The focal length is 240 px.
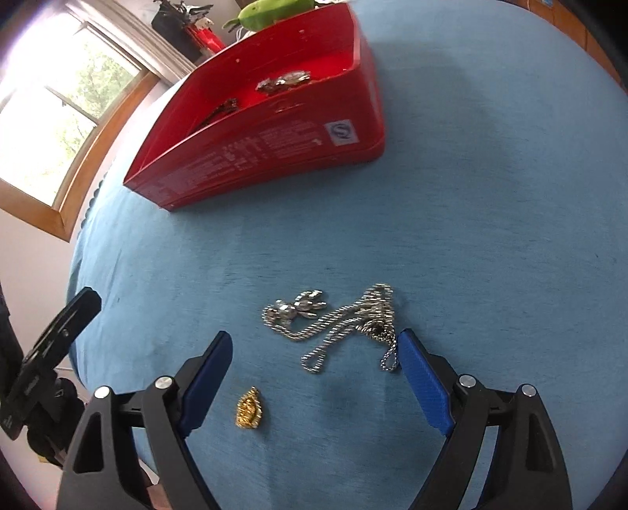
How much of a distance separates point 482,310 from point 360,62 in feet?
0.468

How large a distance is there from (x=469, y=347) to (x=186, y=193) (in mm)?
252

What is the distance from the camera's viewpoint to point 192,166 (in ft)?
0.524

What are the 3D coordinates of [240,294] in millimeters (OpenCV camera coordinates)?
(-51, 19, 164)

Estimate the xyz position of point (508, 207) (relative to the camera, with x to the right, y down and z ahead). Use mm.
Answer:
(116, -36, 105)

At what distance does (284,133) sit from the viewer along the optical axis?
0.130 meters

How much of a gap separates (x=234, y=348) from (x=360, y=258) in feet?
0.338

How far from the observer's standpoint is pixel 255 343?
149 mm

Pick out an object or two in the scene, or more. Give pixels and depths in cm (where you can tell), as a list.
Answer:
- red box [275,145]: 14.0 cm
- blue worktop [491,235]: 10.7 cm
- blue-and-white badge [342,132]: 12.6 cm
- silver chain [337,325]

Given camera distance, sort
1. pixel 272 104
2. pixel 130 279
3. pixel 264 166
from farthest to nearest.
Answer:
1. pixel 130 279
2. pixel 264 166
3. pixel 272 104

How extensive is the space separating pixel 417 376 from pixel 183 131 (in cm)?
36.1

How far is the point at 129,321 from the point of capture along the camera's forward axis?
0.226 meters

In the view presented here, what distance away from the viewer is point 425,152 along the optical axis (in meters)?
0.135

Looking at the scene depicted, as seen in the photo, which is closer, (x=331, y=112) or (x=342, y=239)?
(x=331, y=112)

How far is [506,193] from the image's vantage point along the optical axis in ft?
0.351

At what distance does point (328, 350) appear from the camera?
129mm

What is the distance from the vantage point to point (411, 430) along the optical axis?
0.098 m

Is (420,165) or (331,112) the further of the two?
(420,165)
